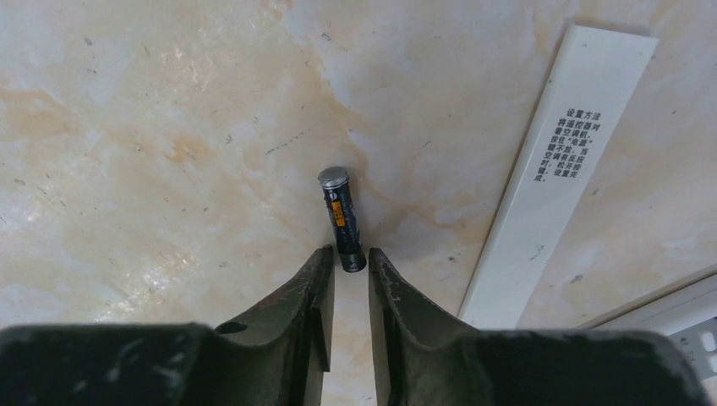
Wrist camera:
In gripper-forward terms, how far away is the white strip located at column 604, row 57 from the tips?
28 mm
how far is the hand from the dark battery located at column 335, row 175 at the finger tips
37 mm
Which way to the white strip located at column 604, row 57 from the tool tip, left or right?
Right
